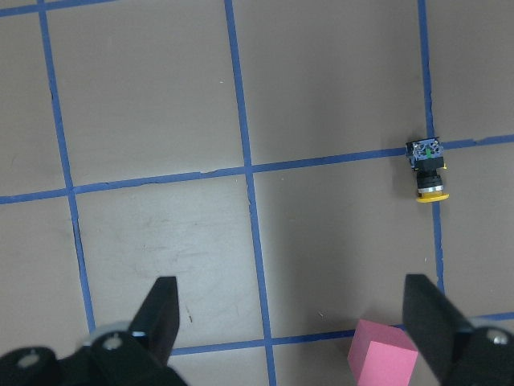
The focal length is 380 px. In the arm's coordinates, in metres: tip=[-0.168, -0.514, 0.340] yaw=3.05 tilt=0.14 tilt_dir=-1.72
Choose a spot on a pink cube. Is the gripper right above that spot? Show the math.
Pink cube: at (382, 355)
Going straight down, the gripper lands at: (276, 203)
Error right in the picture ~ 0.124 m
Error up in the picture ~ -0.178 m
Picture right, in the arm's axes = (cos(yaw), sin(yaw)) = (cos(3.05), sin(3.05)) = (-0.996, 0.091)
Picture up, in the arm's axes = (-sin(yaw), cos(yaw)) = (-0.091, -0.996)
Move = error right * picture right + error up * picture up = 0.124 * (-0.996, 0.091) + (-0.178) * (-0.091, -0.996) = (-0.107, 0.189) m
Goal = tip + move = (-0.168, -0.514) + (-0.107, 0.189) = (-0.275, -0.325) m
Distance to move = sqrt((-0.107)**2 + 0.189**2) = 0.217 m
Lined up (within 0.02 m)? 0.217 >= 0.02, so no
